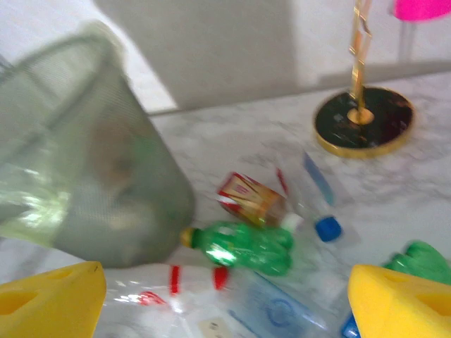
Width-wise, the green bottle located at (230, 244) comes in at 0.057m.
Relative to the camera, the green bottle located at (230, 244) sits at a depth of 0.357m.
